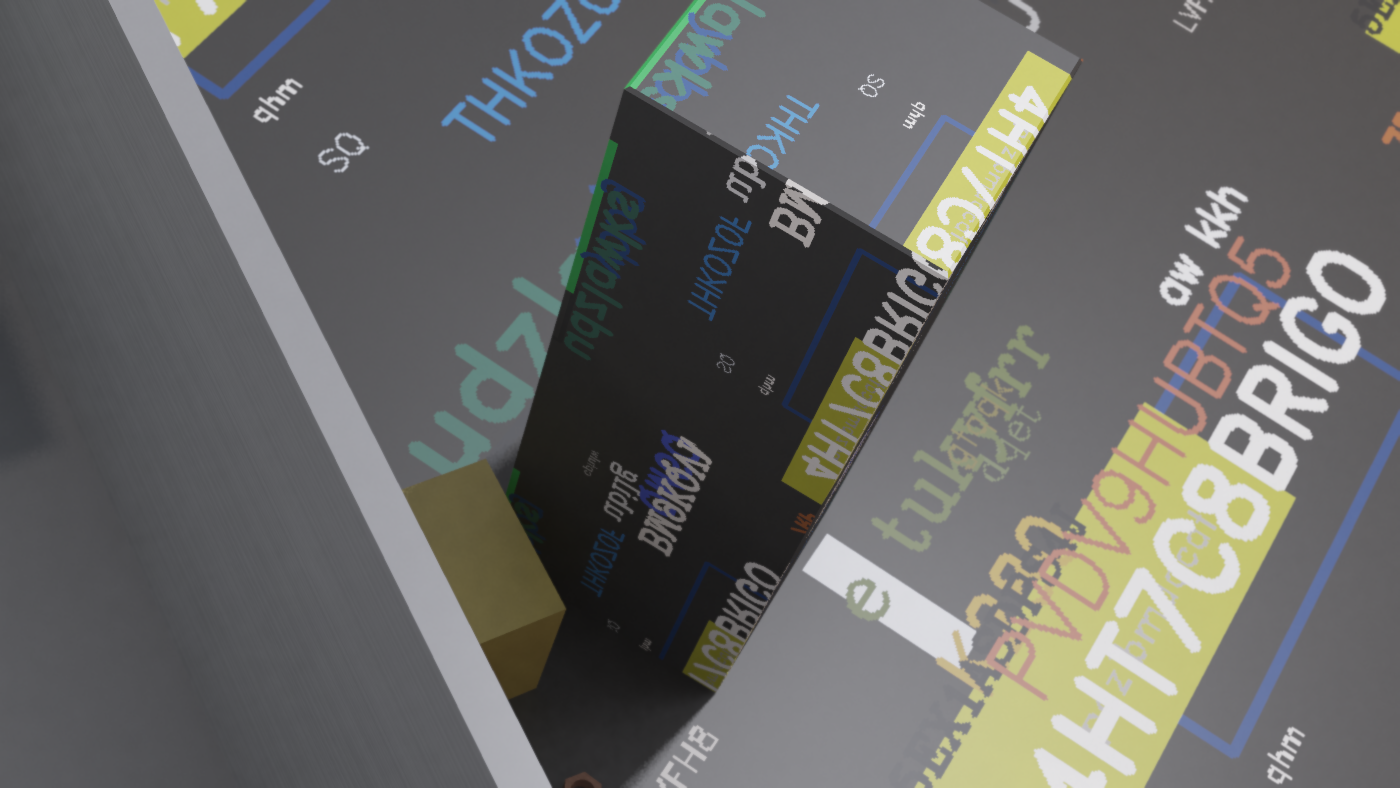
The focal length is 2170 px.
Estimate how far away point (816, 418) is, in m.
0.478
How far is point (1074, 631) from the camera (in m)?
0.632
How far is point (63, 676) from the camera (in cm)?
55.8
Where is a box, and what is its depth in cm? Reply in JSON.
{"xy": [760, 294], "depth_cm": 45.5}
